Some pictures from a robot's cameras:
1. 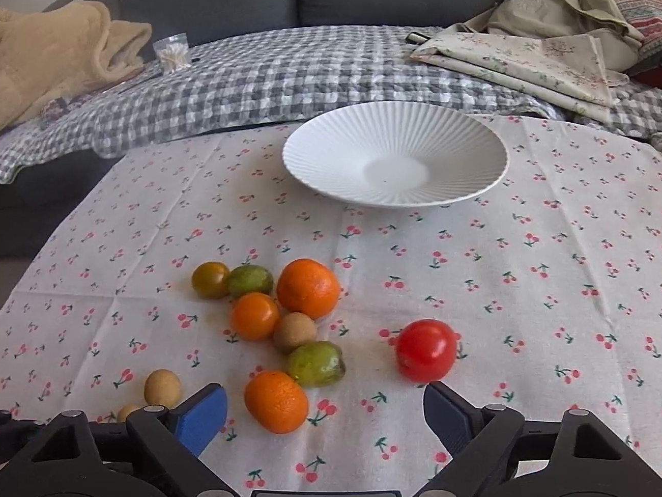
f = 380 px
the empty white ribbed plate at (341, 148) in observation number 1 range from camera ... 38.1 cm.
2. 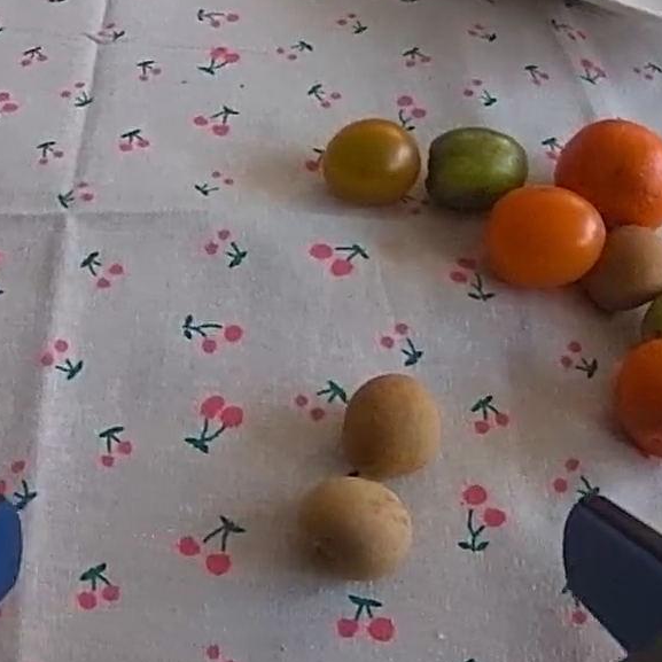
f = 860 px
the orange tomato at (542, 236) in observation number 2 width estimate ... 3.7 cm.
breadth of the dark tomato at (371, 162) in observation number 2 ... 3.3 cm.
